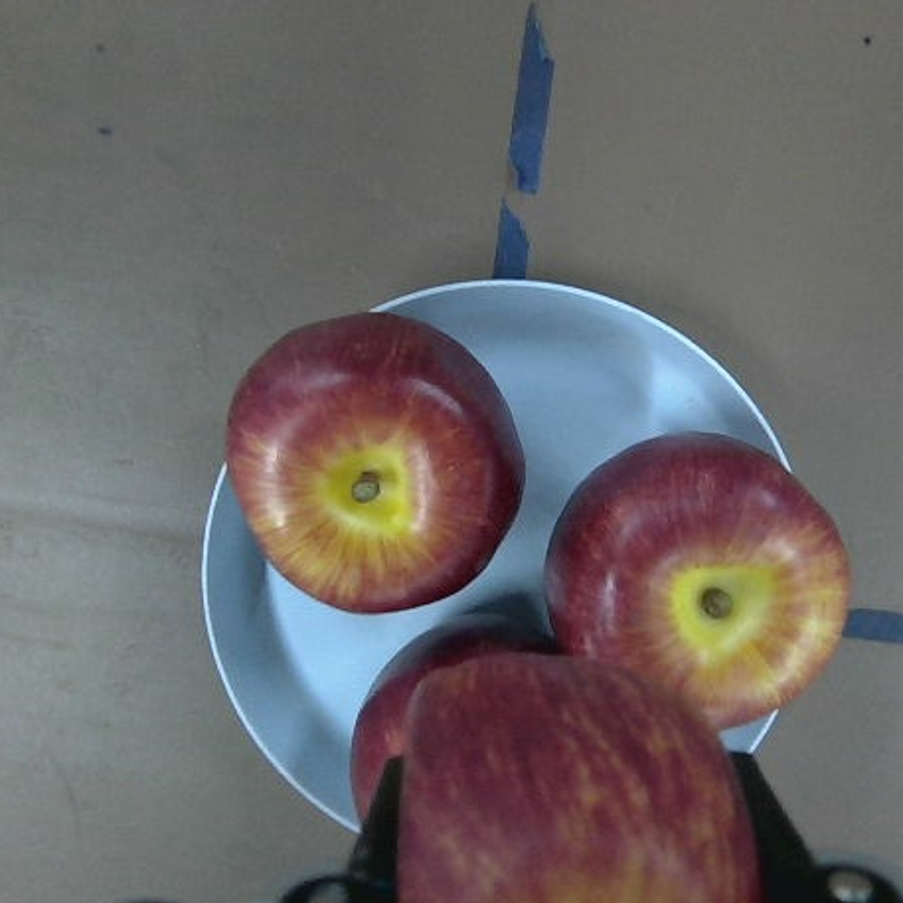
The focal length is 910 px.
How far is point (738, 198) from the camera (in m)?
0.27
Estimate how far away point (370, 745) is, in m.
0.25
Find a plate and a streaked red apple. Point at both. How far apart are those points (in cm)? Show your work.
Plate: pixel (593, 374), depth ~ 27.5 cm
Streaked red apple: pixel (575, 815), depth ~ 11.1 cm
Offset across the image ~ 7.3 cm
Depth offset = 27.5 - 11.1 = 16.4 cm
Total distance = sqrt(offset across the image**2 + depth offset**2) = sqrt(7.3**2 + 16.4**2) = 18.0 cm
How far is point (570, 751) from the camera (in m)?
0.12
